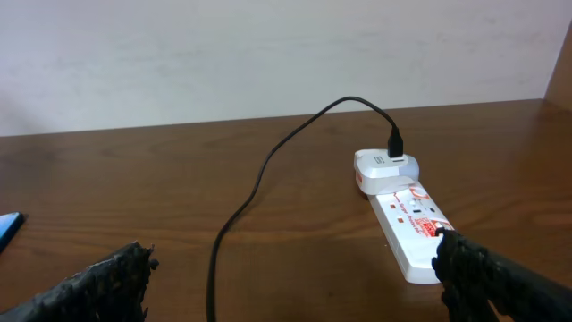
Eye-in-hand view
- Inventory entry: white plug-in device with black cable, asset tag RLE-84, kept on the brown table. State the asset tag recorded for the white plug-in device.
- RLE-84
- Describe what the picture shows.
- Between two dark gripper fingers, a black cable runs across a brown table to a small white device next to a white rectangular item with orange-red printing, with a pale wall behind.
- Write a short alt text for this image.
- A black cable plugged into a white device on a brown table.
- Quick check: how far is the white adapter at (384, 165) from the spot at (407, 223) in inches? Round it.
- about 3 inches
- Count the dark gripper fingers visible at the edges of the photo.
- Two
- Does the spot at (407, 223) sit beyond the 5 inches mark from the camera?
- yes
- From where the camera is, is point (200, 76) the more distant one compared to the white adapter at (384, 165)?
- yes
